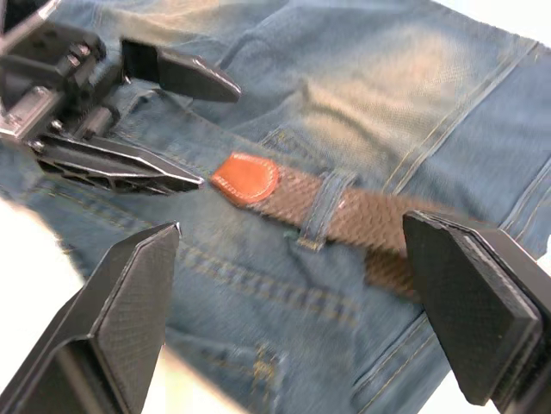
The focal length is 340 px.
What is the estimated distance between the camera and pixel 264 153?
218 millimetres

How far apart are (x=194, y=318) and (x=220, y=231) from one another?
50 mm

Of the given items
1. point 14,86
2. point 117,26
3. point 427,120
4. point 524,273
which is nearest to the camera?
point 524,273

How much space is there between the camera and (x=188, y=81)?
0.688 feet

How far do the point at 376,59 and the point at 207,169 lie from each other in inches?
6.10

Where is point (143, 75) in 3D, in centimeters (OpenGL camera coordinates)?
(-8.2, 8.0, -21.0)

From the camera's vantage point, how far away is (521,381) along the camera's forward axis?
6.1cm

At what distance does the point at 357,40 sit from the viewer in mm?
266

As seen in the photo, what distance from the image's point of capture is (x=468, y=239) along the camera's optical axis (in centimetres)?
7.5

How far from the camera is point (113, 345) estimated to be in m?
0.063

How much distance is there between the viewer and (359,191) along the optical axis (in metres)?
0.191

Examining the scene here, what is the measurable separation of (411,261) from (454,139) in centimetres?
14.3

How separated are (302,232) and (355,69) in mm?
141

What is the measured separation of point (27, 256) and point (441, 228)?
239 mm

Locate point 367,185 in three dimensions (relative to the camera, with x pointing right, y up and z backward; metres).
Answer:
(0.056, 0.010, -0.199)

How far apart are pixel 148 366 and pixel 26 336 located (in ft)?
0.517

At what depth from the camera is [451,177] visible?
0.195 metres

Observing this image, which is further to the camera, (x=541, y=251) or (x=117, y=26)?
(x=117, y=26)

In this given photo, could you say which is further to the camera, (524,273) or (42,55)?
(42,55)

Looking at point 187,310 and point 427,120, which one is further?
point 427,120

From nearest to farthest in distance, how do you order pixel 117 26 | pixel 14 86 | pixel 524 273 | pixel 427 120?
pixel 524 273, pixel 14 86, pixel 427 120, pixel 117 26

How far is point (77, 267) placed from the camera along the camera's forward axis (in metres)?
0.203

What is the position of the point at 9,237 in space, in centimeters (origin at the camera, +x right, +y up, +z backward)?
(-17.6, -2.4, -21.9)
